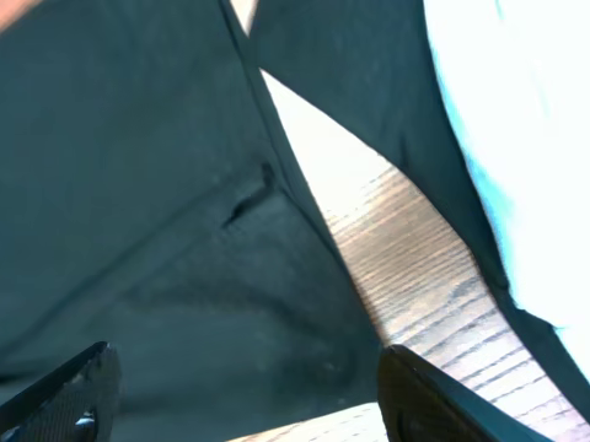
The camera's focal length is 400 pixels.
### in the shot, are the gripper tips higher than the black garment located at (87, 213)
no

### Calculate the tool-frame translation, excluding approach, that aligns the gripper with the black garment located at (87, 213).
left: 10.7 centimetres; down: 3.5 centimetres

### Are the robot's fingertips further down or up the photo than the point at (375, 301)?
down

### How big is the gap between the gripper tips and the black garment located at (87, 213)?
20.4 centimetres

